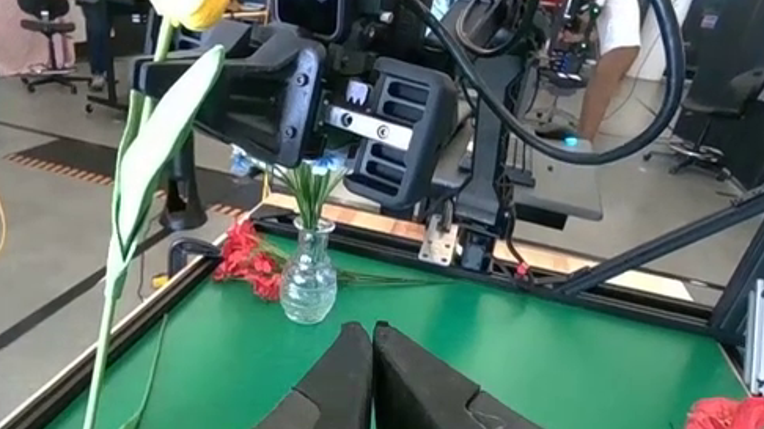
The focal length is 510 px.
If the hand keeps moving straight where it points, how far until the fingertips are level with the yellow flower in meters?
0.111 m.

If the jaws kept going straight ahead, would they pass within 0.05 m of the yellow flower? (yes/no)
No.

